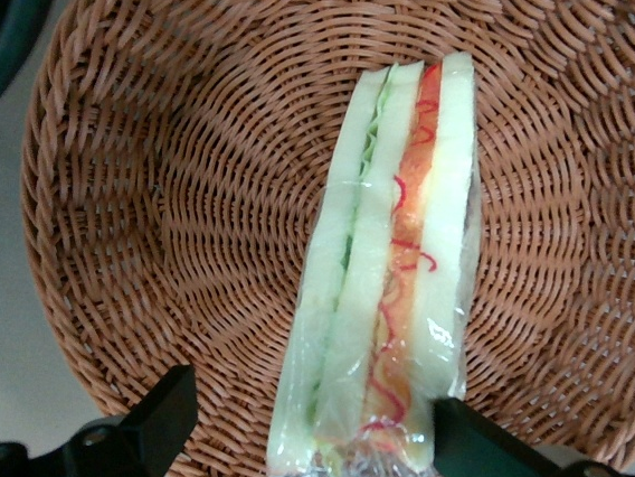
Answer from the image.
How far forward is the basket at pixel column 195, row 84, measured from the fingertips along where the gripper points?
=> I'd say 0.07 m.
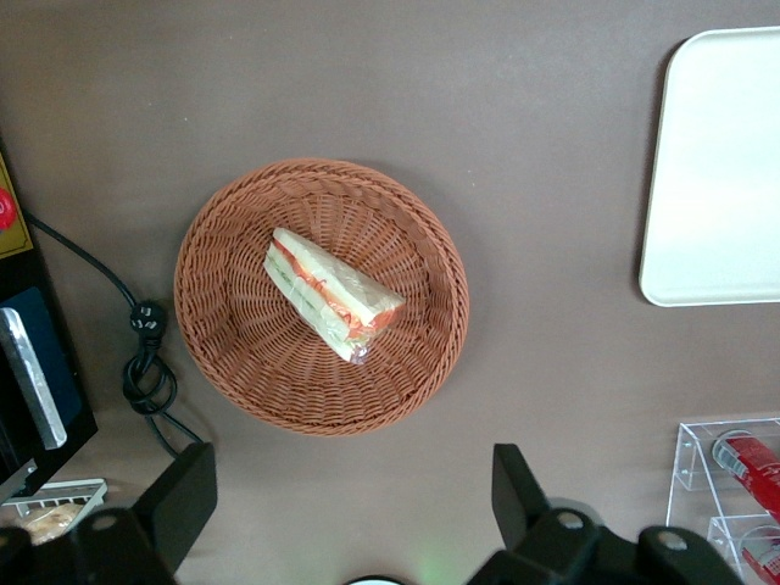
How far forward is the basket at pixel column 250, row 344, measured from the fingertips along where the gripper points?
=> I'd say 0.36 m.
